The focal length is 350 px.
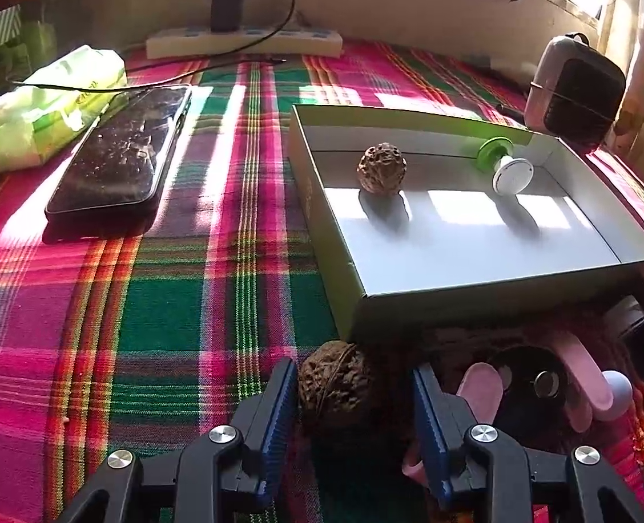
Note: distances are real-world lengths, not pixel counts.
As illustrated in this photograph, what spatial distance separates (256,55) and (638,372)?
48.8 centimetres

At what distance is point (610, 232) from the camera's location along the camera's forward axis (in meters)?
0.212

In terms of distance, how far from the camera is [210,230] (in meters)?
0.173

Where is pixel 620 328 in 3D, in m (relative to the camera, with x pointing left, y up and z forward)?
(-0.169, -0.037, 0.145)

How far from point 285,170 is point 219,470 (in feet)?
0.587

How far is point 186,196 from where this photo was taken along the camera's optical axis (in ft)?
0.616

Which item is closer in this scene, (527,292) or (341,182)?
(527,292)

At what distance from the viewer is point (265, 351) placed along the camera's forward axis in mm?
134

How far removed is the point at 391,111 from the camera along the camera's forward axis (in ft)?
0.711

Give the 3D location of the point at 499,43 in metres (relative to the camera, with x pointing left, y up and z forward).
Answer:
(-0.322, 0.419, 0.505)

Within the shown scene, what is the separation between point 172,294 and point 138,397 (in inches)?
1.93

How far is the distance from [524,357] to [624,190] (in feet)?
1.238

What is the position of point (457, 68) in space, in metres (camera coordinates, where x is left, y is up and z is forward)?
(-0.216, 0.323, 0.488)

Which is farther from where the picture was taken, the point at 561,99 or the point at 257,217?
the point at 561,99

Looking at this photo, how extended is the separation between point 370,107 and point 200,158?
0.377ft

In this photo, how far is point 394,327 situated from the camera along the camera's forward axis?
0.129 m

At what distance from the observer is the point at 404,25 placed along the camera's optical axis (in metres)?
0.491

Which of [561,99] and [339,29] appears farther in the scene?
[339,29]

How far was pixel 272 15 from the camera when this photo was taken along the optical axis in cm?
45.2

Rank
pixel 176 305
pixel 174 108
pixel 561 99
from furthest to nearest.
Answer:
pixel 561 99
pixel 174 108
pixel 176 305

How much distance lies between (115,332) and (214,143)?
149 millimetres

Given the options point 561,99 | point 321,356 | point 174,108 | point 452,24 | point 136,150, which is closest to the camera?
point 321,356

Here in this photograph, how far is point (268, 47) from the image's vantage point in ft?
1.243
